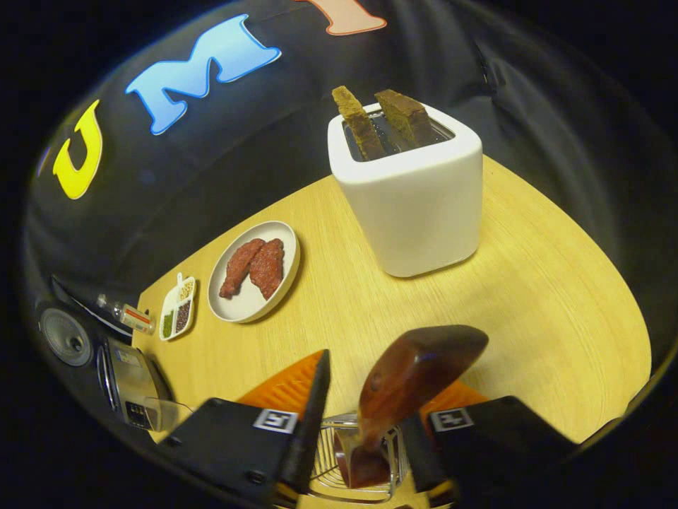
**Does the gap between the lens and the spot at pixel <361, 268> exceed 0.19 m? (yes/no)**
yes

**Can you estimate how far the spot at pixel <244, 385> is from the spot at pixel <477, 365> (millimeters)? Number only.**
305

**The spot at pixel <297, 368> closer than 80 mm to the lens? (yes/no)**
no

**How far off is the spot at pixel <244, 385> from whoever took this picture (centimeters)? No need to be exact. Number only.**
26

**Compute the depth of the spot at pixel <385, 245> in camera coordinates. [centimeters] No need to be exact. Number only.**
21

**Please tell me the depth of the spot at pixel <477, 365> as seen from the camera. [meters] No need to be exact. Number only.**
0.16

